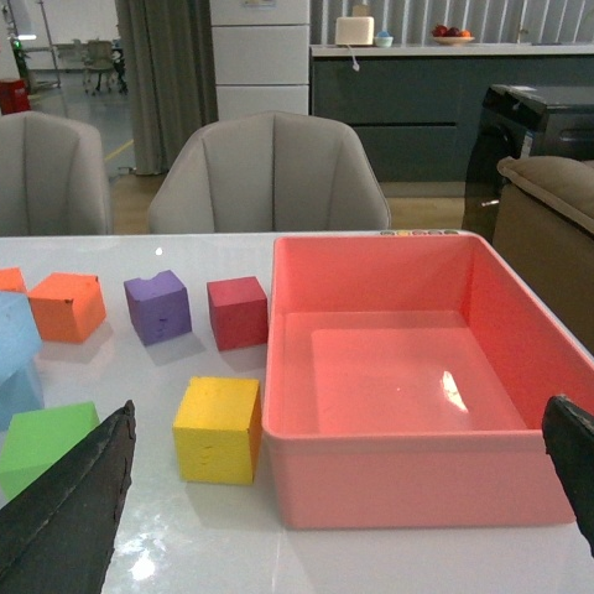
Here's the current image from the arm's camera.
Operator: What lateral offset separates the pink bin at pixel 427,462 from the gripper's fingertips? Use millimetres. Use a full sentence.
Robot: Taken left-right from the claw, the pink bin at pixel 427,462 is located 88 millimetres to the right.
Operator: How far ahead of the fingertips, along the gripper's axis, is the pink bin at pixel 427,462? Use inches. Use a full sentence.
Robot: Counting only the direction the gripper points, the pink bin at pixel 427,462 is ahead of the jaw tips by 5.8 inches.
